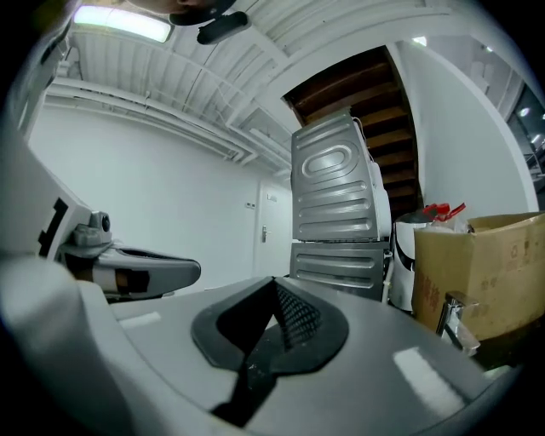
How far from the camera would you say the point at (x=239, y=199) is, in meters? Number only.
2.135

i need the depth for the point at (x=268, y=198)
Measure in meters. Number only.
2.627

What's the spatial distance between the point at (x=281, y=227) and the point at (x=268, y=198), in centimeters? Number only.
69.7

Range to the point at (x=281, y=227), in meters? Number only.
2.810

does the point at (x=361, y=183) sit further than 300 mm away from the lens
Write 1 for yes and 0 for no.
1

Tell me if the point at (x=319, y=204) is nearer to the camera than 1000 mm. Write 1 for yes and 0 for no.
1

